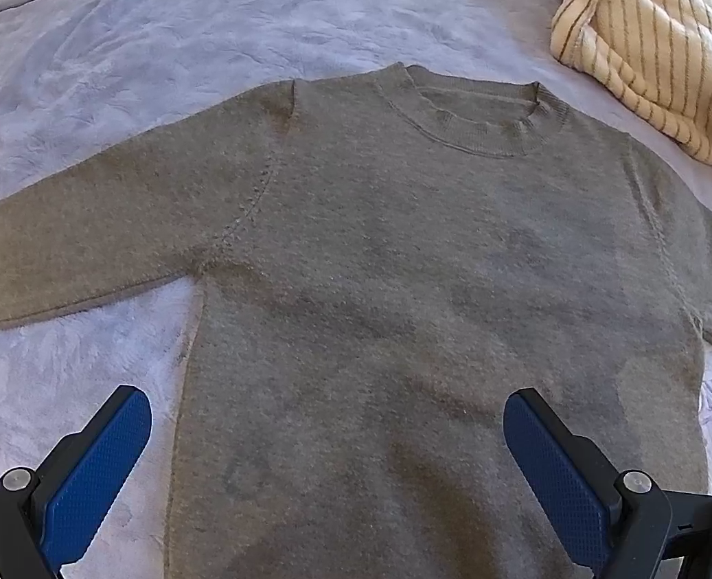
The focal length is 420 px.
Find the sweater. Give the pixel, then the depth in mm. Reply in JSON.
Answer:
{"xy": [430, 294], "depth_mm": 285}

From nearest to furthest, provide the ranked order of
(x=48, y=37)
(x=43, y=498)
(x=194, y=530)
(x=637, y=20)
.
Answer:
(x=43, y=498)
(x=194, y=530)
(x=637, y=20)
(x=48, y=37)

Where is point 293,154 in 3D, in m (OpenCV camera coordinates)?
(-0.048, -0.105, 0.316)

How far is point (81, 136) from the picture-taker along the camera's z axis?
0.313 m

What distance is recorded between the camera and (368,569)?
0.216 metres

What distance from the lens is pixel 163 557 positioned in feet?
0.691

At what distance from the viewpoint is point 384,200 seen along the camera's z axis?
30.6 centimetres

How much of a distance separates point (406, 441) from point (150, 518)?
0.173 m

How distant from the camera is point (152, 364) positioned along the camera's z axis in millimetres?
262

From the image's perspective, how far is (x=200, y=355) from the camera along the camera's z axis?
26.6 centimetres

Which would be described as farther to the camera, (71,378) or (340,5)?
(340,5)

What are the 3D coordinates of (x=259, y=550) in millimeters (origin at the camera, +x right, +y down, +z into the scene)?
(-55, 161, 219)

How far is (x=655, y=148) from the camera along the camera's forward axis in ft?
1.122

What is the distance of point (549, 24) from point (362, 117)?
296mm

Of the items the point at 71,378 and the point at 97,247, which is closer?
the point at 71,378

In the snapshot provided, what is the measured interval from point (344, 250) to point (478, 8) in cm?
34.9

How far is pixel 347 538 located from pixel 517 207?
26.3 centimetres

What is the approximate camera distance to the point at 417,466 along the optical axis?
9.59 inches
